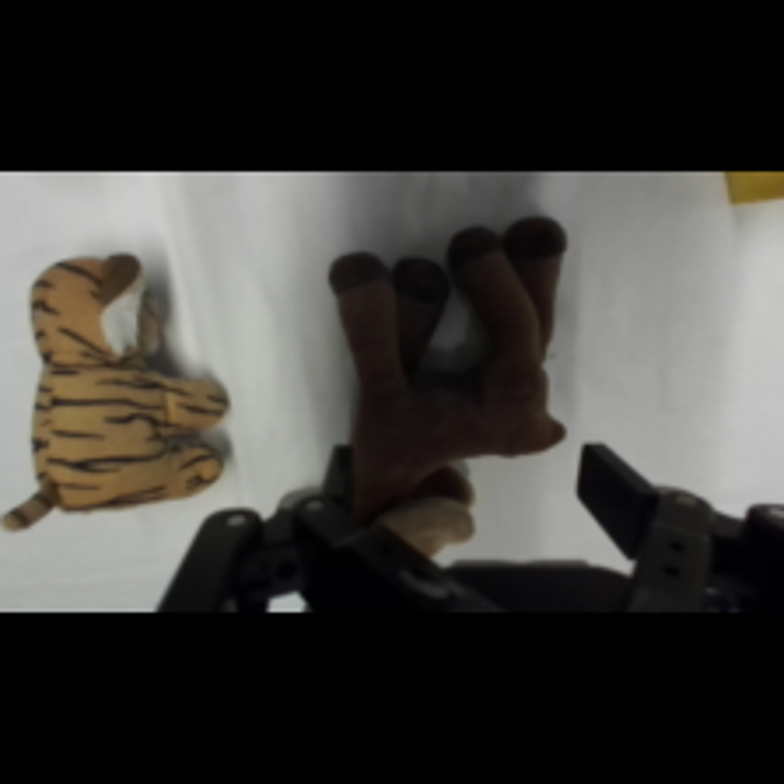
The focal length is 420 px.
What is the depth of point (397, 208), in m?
0.230
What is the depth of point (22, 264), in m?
0.241
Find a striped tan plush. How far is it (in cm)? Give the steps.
Location: (110, 400)
Endpoints: (112, 507), (142, 267)
Size in pixels = √((142 − 112)² + (507 − 267)²) = 242 px
True size ≈ 12.2 cm
Distance = focal length × true size ÷ size in pixels = 420 × 12.2 ÷ 242 = 21.2 cm
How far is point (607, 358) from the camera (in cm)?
25.3
